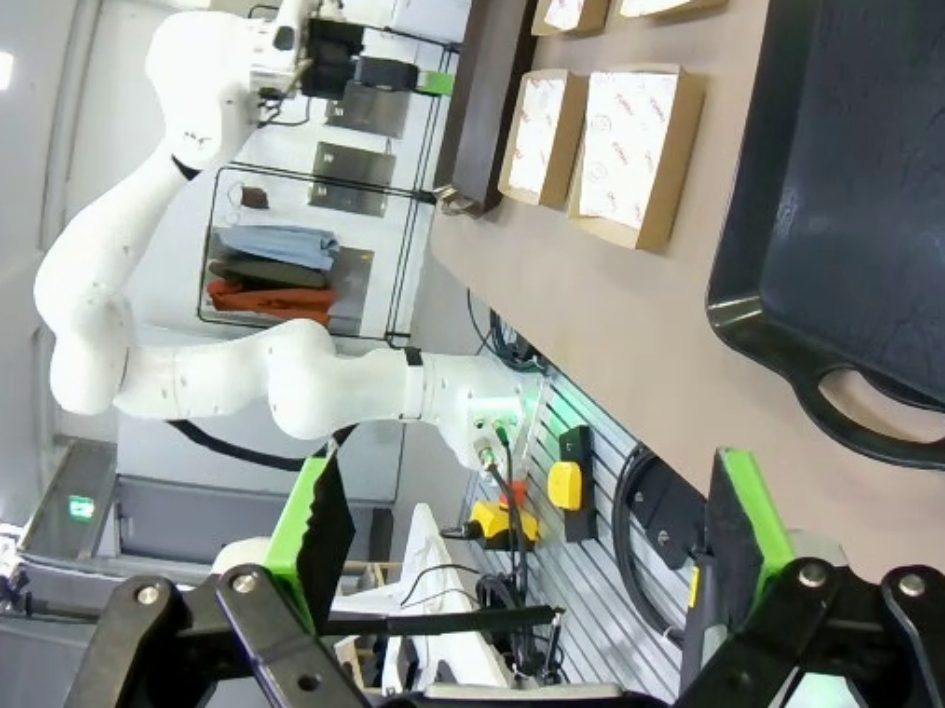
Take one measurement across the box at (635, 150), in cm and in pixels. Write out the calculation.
Real size: about 14.8 cm
Endpoints: (619, 245), (651, 66)
Apparent size = sqrt((651 - 619)^2 + (245 - 66)^2) = 182 px
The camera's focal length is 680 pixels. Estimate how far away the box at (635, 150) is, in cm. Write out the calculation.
Depth = focal length * real size / apparent size = 680 * 14.8 / 182 = 55.3 cm
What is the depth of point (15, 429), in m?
3.100
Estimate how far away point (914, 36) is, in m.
0.301
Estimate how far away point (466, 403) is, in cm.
100.9
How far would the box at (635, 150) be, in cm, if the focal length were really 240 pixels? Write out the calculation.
Depth = focal length * real size / apparent size = 240 * 14.8 / 182 = 19.5 cm
